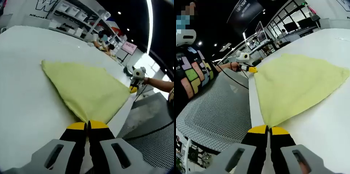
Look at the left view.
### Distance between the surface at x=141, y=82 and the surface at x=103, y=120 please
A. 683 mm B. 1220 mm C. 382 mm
C

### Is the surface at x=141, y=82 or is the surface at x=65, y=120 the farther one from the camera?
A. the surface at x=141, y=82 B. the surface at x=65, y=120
A

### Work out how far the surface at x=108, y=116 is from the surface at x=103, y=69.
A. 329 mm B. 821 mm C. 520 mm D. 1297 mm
A

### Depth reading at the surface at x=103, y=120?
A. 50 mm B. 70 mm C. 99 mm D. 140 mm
D

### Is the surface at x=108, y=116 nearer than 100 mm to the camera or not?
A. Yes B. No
B

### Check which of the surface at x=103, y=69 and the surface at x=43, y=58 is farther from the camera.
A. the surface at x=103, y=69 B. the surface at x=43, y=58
A

